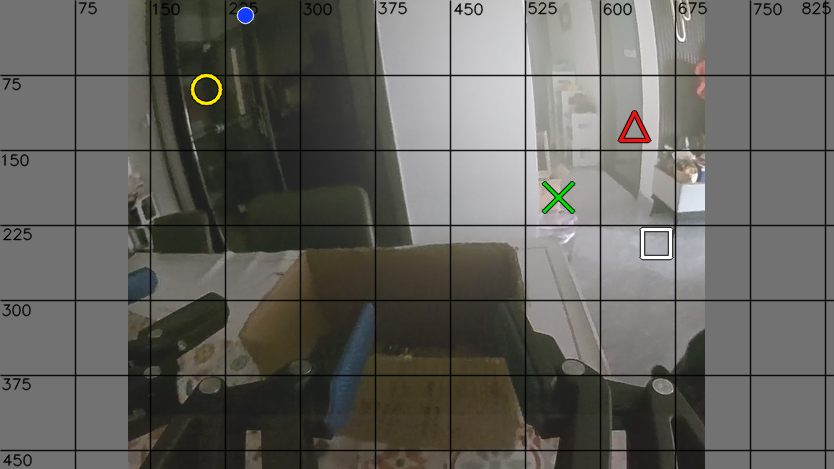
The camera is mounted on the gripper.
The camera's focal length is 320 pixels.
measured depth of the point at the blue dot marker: 1.22 m
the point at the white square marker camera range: 1.64 m
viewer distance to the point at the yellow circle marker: 1.44 m
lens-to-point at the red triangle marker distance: 2.20 m
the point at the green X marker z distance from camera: 1.74 m
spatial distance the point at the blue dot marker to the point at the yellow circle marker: 0.50 m
